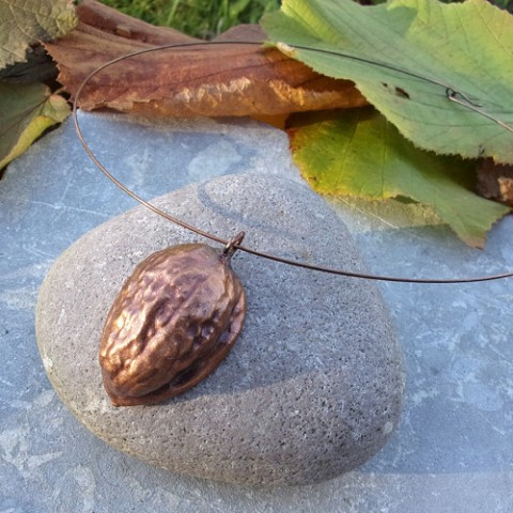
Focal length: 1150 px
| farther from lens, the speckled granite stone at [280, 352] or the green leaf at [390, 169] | green leaf |
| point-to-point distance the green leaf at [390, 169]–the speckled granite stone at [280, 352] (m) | 0.082 |
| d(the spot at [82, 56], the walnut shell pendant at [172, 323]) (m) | 0.109 |
